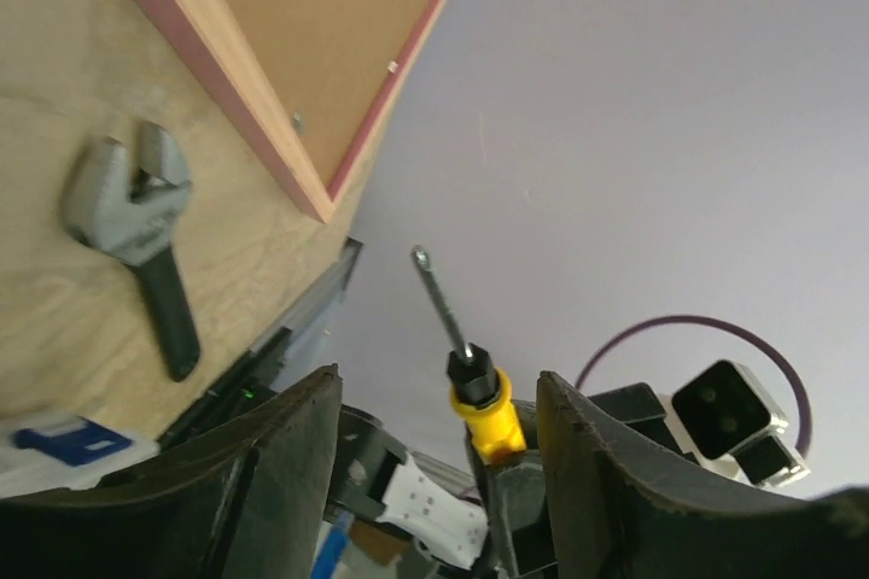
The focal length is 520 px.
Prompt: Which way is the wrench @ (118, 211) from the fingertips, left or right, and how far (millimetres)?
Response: 110 left

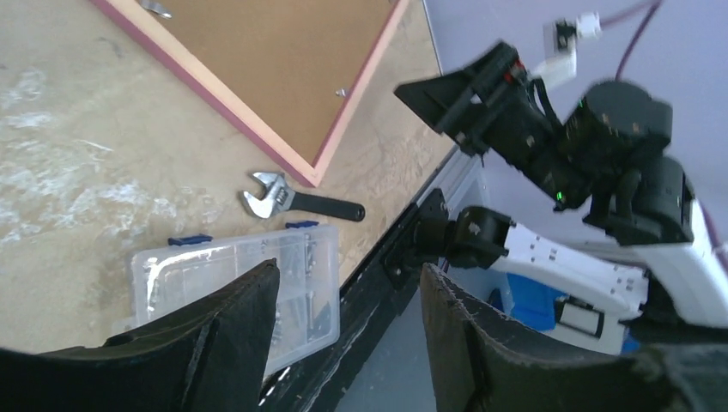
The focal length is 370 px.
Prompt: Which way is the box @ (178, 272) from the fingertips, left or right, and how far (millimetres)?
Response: 138 left

